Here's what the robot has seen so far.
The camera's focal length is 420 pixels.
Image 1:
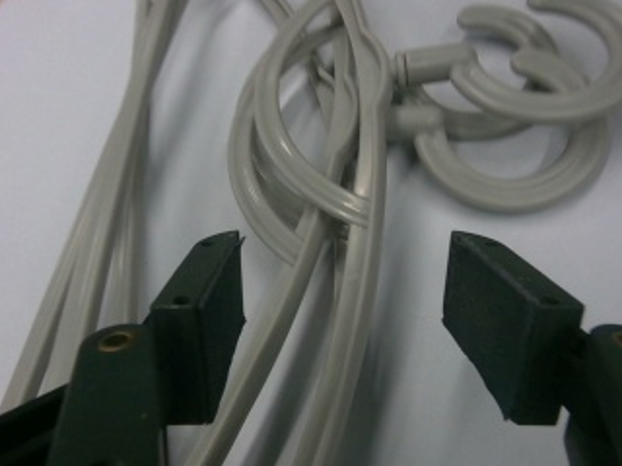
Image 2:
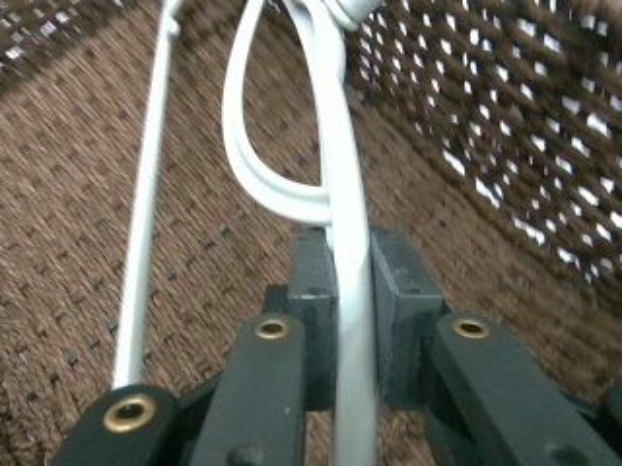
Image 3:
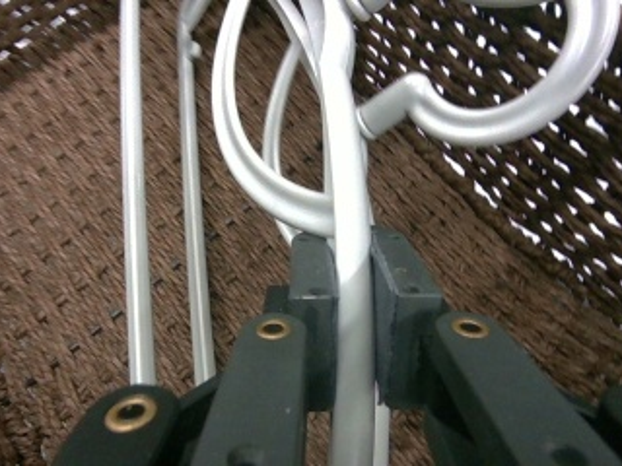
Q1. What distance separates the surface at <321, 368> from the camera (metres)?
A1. 0.079

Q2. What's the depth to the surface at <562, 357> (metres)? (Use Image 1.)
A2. 0.071

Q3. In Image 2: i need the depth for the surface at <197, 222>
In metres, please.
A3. 0.227

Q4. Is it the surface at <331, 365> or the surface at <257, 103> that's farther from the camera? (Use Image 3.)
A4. surface at <257, 103>

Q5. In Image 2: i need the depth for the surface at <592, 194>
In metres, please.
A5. 0.162

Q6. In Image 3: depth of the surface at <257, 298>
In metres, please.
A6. 0.214

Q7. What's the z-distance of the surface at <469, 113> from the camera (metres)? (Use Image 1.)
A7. 0.170

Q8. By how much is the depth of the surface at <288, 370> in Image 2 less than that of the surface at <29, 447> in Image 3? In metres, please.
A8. 0.128

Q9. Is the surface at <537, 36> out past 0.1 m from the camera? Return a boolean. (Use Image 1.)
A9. true

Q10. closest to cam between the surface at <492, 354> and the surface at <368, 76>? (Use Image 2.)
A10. surface at <492, 354>

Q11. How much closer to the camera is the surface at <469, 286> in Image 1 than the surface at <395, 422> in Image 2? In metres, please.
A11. 0.095

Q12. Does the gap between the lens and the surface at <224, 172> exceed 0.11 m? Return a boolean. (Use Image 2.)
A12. true

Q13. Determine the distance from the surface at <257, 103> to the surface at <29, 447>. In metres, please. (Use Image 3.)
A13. 0.209

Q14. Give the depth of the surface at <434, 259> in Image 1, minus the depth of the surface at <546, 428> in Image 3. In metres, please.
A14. 0.100

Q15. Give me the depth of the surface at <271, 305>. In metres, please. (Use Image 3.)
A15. 0.091

